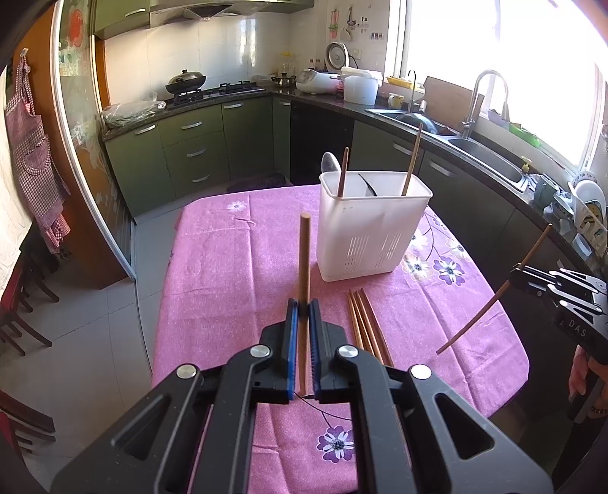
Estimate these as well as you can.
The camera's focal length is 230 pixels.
**Question:** The point at 183,95 further away than the light wooden chopstick near 305,258?
A) Yes B) No
**Answer:** A

**Question:** Give me the difference in range between the white slotted utensil holder near 372,236 and the point at 350,428, the first being farther.
A) 8.9 centimetres B) 13.9 centimetres
**Answer:** A

**Question:** Let me know the depth of the pink flowered cloth near 236,274.
A) 70.4 centimetres B) 259.9 centimetres C) 36.7 centimetres D) 135.3 centimetres
**Answer:** C

